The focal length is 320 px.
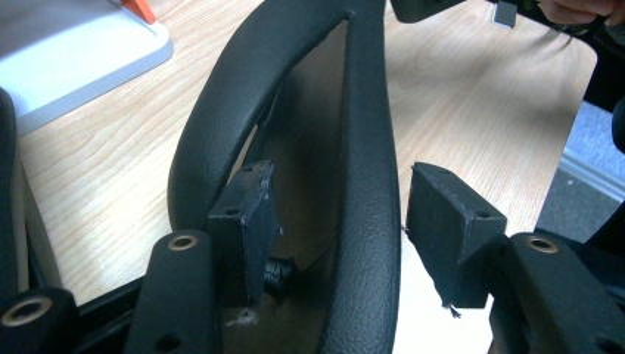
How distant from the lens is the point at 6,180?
0.475 feet

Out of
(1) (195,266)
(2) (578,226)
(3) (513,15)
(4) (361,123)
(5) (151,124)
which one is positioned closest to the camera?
(1) (195,266)

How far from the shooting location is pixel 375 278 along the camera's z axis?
0.079 metres

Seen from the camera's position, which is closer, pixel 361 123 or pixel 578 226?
pixel 361 123

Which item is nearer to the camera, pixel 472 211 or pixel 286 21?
pixel 472 211

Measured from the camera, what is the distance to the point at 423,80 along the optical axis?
0.872ft

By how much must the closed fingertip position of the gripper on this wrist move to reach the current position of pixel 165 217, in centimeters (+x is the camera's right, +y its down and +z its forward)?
(-9.3, 1.5, 6.7)

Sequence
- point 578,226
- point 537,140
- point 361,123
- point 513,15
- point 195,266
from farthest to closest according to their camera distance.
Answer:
point 578,226 > point 513,15 > point 537,140 > point 361,123 > point 195,266

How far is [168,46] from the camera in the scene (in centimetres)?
24.8

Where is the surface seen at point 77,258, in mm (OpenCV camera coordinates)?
(-121, 42, 163)

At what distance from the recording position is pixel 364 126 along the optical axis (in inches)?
3.99

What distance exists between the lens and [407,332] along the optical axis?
0.519 ft

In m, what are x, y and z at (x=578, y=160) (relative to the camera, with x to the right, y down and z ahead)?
(0.924, -0.060, 1.102)

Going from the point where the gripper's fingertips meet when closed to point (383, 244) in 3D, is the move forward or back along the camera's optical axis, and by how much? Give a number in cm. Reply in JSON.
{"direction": "back", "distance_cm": 3.0}

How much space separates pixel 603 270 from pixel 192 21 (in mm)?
452

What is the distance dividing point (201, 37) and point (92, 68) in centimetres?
8.8

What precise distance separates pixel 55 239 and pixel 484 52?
356 mm

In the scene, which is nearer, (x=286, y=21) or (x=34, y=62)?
(x=286, y=21)

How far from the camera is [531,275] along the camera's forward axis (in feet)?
0.196

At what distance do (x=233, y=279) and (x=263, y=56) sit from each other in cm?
7.4

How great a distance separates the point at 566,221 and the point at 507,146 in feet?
3.197

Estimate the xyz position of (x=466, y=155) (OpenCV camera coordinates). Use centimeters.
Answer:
(10.8, -1.5, 22.5)

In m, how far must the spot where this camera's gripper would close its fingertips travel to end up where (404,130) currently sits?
0.138

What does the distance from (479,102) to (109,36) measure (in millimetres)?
295

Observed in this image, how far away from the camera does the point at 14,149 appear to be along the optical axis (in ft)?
0.523

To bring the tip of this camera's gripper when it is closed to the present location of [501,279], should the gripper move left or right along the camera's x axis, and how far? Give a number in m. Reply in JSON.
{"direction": "right", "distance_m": 0.033}

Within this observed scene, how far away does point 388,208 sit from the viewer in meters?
0.090
